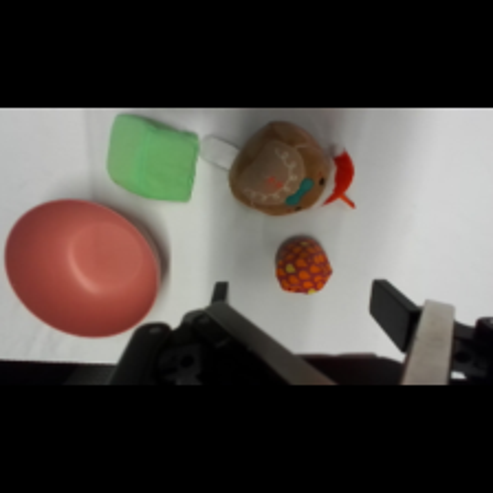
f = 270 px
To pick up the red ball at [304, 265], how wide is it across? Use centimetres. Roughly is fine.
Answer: about 6cm
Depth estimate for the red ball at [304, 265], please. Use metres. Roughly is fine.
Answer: about 0.32m
